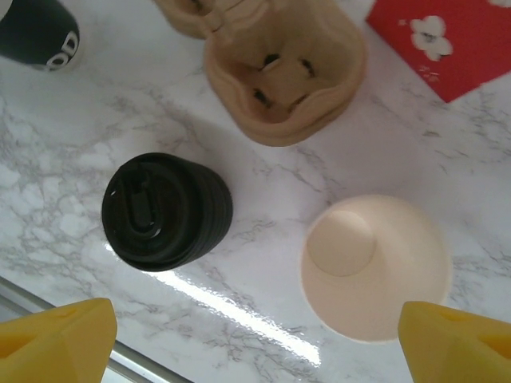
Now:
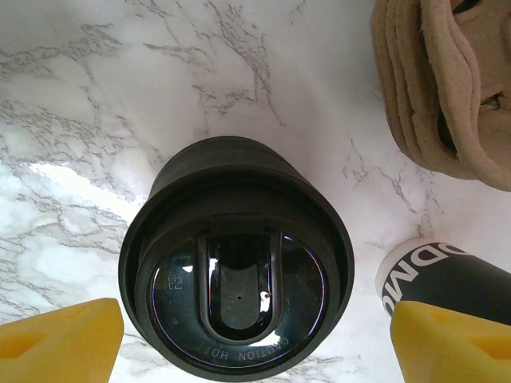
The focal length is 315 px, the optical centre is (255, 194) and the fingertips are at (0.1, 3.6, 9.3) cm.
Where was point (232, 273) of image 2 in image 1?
[135, 195]
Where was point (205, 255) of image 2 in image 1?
[124, 188]
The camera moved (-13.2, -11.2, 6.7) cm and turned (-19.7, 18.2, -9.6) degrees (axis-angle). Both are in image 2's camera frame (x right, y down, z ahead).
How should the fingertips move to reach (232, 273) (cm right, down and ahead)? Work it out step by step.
Same point in image 1: (135, 195)
Lens distortion: small
Corrected for the turn = (135, 195) rotated by (19.7, -18.2, 9.6) degrees = (-5, 32)
Parallax in y = 32 - 273 = -241 px
Pixels from centre = 32 - 194 = -162 px
Depth = (focal length × move down - pixels from centre × move ahead) / parallax = (315 × (-11.2) - (-162) × 6.7) / (-241) = (-3528 - (-1085.4)) / (-241) = -2442.6 / (-241) = 10.1 cm
Right of the camera = (x - centre x) × depth / focal length = (232 - 255) × 10.1 / 315 = -0.7 cm
Down from the camera = (y - centre y) × depth / focal length = (273 - 194) × 10.1 / 315 = 2.5 cm
From the fingertips = (right, down, depth) - fingertips = (-0.7, 2.5, 10.1) - (0.1, 3.6, 9.3) = (-0.8, -1.1, 0.8) cm
Between the fingers? maybe
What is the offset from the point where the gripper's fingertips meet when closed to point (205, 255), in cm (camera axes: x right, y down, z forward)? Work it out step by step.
Same point in image 1: (124, 188)
Lens distortion: small
Corrected for the turn = (124, 188) rotated by (19.7, -18.2, 9.6) degrees = (-24, 18)
Parallax in y = 18 - 255 = -237 px
Pixels from centre = 18 - 194 = -176 px
Depth = (focal length × move down - pixels from centre × move ahead) / parallax = (315 × (-11.2) - (-176) × 6.7) / (-237) = (-3528 - (-1179.2)) / (-237) = -2348.8 / (-237) = 9.9 cm
Right of the camera = (x - centre x) × depth / focal length = (205 - 255) × 9.9 / 315 = -1.6 cm
Down from the camera = (y - centre y) × depth / focal length = (255 - 194) × 9.9 / 315 = 1.9 cm
From the fingertips = (right, down, depth) - fingertips = (-1.6, 1.9, 9.9) - (0.1, 3.6, 9.3) = (-1.7, -1.7, 0.6) cm
Between the fingers? maybe
